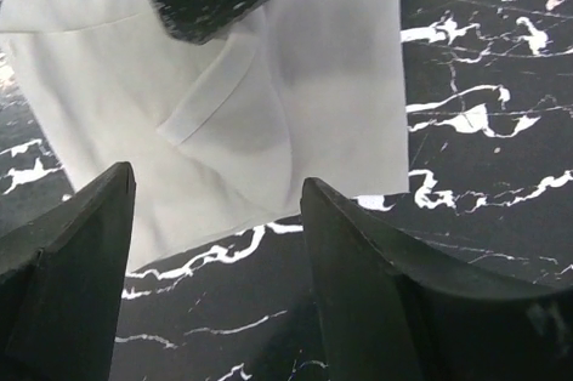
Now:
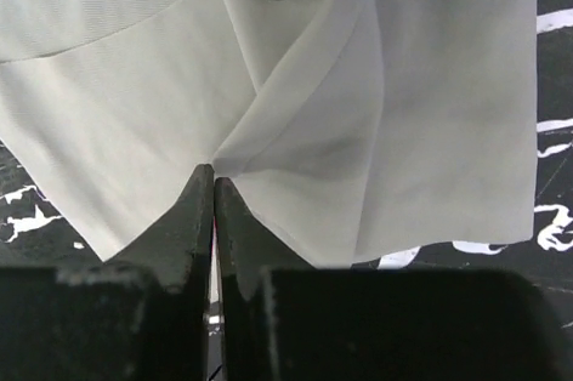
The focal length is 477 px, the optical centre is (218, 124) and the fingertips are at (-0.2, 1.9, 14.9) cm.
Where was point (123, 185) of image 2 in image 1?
[114, 140]
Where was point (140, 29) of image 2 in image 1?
[145, 16]
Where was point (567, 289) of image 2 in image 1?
[438, 242]
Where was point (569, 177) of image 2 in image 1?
[431, 148]
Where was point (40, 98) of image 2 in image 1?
[61, 63]
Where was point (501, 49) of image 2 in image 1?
[380, 50]
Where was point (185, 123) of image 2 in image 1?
[168, 90]
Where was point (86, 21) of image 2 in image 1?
[107, 7]
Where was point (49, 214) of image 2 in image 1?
[47, 166]
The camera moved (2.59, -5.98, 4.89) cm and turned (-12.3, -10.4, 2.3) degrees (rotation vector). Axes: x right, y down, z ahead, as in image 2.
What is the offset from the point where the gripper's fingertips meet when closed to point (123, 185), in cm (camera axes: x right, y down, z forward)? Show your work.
Match in image 1: (114, 140)
Lens distortion: small
Without the rotation = (114, 140) rotated by (12.3, 10.4, -2.3) degrees = (200, 40)
Disparity in y = 40 - 185 = -145 px
Pixels from centre = 40 - 124 = -84 px
Depth = (focal length * move down - pixels from centre * move ahead) / disparity = (477 * (-5.98) - (-84) * 4.89) / (-145) = (-2852.46 - (-410.76)) / (-145) = -2441.7 / (-145) = 16.8 cm
Right of the camera = (x - centre x) * depth / focal length = (123 - 218) * 16.8 / 477 = -3.3 cm
Down from the camera = (y - centre y) * depth / focal length = (185 - 124) * 16.8 / 477 = 2.1 cm
From the fingertips = (right, down, depth) - fingertips = (-3.3, 2.1, 16.8) - (-0.2, 1.9, 14.9) = (-3.1, 0.2, 1.9) cm
Between the fingers? maybe
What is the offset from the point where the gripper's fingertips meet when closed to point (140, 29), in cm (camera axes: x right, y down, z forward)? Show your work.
Match in image 1: (145, 16)
Lens distortion: small
Without the rotation = (145, 16) rotated by (12.3, 10.4, -2.3) degrees = (224, -96)
Disparity in y = -96 - 29 = -125 px
Pixels from centre = -96 - 124 = -220 px
Depth = (focal length * move down - pixels from centre * move ahead) / disparity = (477 * (-5.98) - (-220) * 4.89) / (-125) = (-2852.46 - (-1075.8)) / (-125) = -1776.66 / (-125) = 14.2 cm
Right of the camera = (x - centre x) * depth / focal length = (140 - 218) * 14.2 / 477 = -2.3 cm
Down from the camera = (y - centre y) * depth / focal length = (29 - 124) * 14.2 / 477 = -2.8 cm
From the fingertips = (right, down, depth) - fingertips = (-2.3, -2.8, 14.2) - (-0.2, 1.9, 14.9) = (-2.1, -4.7, -0.7) cm
Between the fingers? no
